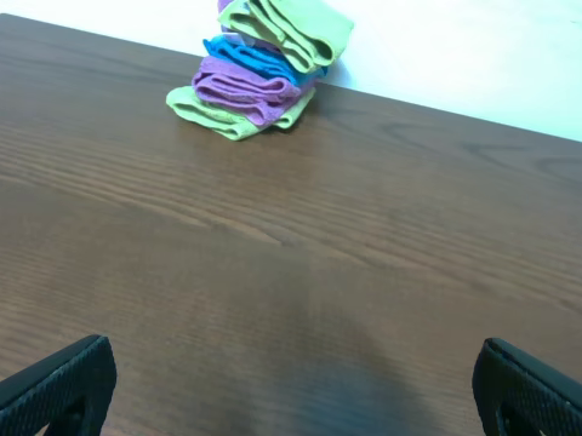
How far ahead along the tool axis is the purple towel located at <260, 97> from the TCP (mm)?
369 millimetres.

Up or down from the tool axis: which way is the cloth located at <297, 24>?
Up.

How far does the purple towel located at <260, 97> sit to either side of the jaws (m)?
Left by 0.034 metres.

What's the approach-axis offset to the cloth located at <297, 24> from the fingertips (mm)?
380 millimetres.

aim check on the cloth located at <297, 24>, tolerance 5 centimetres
Nope.

